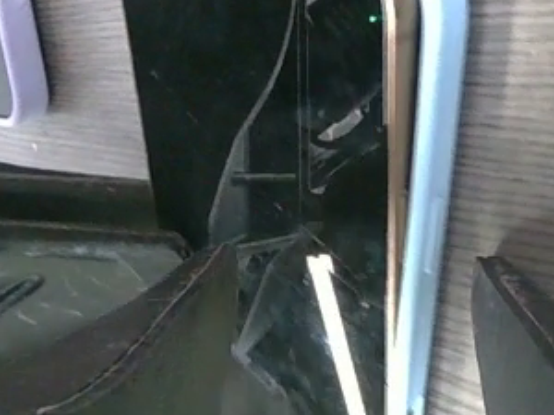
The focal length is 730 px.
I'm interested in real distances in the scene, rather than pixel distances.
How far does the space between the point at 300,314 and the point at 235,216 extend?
0.026 metres

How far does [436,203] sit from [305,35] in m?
0.040

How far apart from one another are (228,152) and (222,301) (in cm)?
3.4

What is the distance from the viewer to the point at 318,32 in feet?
0.418

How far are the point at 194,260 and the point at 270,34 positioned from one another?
4.4 cm

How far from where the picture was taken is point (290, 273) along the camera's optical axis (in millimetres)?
158

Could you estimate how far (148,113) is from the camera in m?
0.170

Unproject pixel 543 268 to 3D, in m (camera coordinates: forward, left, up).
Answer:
(0.137, -0.052, -0.012)

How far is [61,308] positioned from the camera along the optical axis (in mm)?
183

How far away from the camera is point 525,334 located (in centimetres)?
9.8

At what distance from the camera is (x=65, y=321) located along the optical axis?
0.607ft

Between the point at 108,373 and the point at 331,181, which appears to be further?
the point at 331,181

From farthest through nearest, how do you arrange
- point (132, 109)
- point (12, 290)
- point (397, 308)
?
point (132, 109), point (12, 290), point (397, 308)

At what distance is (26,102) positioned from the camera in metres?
0.247

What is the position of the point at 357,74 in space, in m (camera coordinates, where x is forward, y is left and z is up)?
(0.125, -0.014, 0.023)

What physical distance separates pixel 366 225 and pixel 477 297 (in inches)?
1.06

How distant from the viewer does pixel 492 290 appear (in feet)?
0.408

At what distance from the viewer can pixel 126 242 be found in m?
0.180

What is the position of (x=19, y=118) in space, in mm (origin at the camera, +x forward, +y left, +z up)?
(251, 85, 30)

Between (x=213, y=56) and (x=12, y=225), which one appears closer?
(x=213, y=56)

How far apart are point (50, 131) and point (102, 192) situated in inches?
3.11

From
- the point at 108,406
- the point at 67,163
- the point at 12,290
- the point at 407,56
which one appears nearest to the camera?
the point at 108,406
